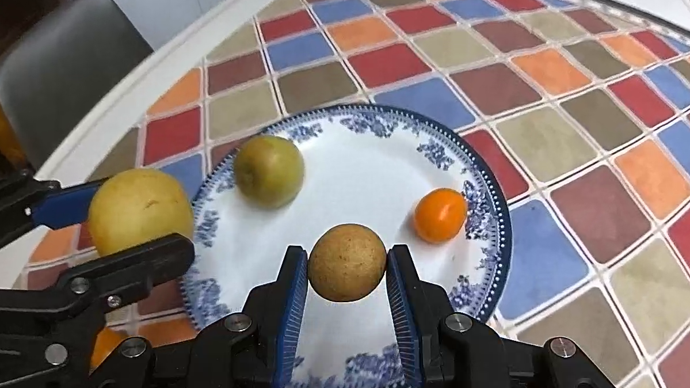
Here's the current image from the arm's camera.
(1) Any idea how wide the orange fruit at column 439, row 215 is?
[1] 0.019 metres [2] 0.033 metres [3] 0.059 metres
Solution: 2
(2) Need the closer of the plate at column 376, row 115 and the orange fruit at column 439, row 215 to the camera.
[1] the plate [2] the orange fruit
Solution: 2
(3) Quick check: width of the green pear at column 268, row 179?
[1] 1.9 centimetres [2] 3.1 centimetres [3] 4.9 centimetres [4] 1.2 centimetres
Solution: 3
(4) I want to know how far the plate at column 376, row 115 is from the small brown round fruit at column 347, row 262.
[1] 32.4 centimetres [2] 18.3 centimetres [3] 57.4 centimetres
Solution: 2
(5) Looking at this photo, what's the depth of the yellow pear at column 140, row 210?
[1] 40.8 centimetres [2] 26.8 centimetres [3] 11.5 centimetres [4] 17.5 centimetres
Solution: 3
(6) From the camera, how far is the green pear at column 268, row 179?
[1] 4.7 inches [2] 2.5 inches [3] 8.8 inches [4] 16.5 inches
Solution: 3
